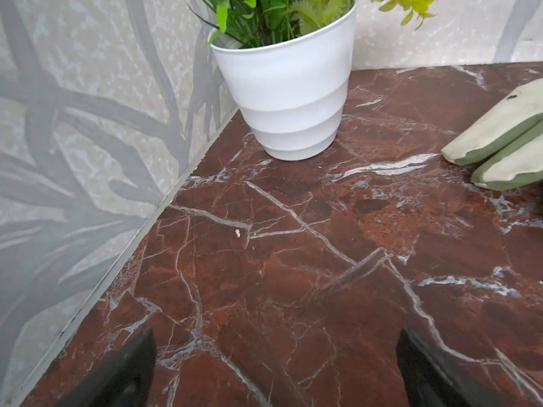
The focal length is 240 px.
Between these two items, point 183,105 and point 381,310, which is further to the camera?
point 183,105

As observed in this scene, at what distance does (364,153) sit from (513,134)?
117 millimetres

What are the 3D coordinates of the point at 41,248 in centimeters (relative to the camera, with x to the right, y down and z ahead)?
(-22.2, 4.1, 24.3)

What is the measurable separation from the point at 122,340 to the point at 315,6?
28.4 cm

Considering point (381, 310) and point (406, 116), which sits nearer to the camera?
point (381, 310)

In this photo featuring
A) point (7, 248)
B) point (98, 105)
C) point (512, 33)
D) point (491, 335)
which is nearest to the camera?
point (491, 335)

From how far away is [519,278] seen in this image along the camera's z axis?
0.504 ft

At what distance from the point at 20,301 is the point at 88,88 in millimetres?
202

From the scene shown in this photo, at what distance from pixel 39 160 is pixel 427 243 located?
1.118ft

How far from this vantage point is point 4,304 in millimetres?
224

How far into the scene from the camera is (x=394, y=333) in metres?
0.15

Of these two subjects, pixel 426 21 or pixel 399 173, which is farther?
pixel 426 21

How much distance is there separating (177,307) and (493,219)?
251 mm

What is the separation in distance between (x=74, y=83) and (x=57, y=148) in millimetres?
61

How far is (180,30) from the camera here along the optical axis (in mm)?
343

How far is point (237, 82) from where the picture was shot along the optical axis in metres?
0.20

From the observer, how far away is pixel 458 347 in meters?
0.14

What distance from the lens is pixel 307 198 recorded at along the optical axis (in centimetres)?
23.5

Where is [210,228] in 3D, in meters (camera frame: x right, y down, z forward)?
(-0.058, 0.023, 0.240)

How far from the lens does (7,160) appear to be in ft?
0.70

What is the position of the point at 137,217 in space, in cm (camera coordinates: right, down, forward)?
(-17.5, 1.7, 32.7)

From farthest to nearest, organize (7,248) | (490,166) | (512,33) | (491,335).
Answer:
(512,33), (7,248), (490,166), (491,335)

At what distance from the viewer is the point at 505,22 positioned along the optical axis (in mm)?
299
